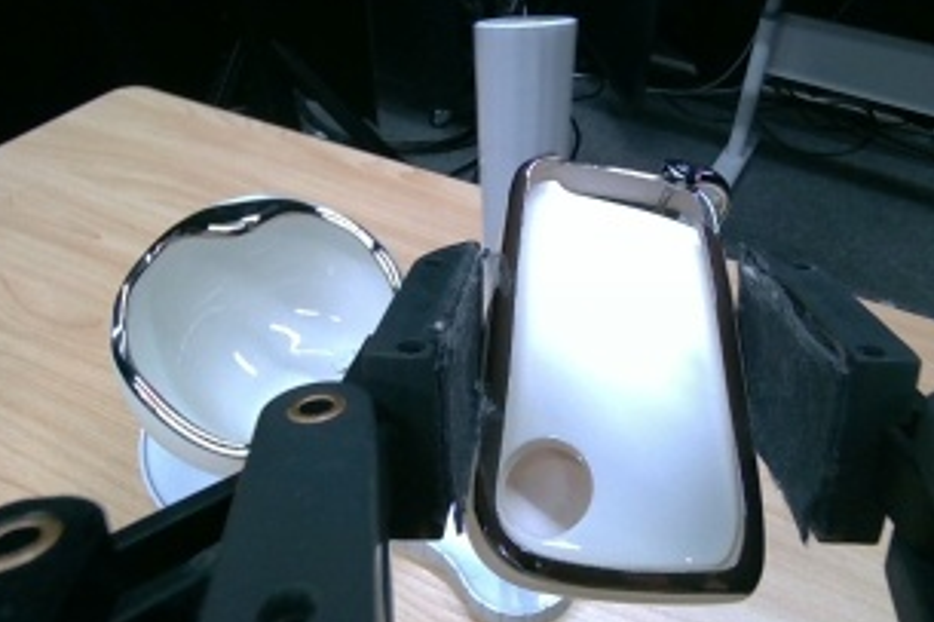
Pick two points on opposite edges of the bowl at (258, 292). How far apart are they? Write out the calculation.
True size ≈ 12.1 cm
Edge pixels: (139, 418), (342, 214)
Size in the image = sqrt((342 - 139)^2 + (418 - 214)^2) = 288 px
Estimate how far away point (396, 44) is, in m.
1.546
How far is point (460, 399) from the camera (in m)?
0.082
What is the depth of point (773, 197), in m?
1.605
